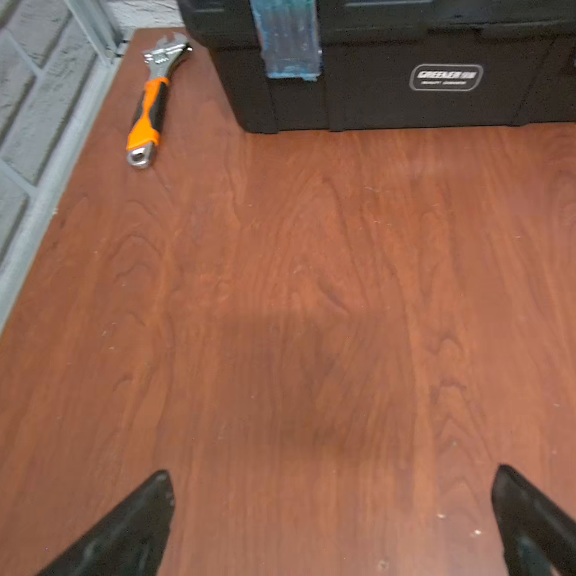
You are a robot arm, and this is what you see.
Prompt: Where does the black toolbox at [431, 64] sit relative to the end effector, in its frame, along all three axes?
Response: Shift 82 mm right, 130 mm up and 270 mm forward.

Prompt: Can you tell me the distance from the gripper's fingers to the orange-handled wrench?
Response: The fingertips are 431 mm from the orange-handled wrench.

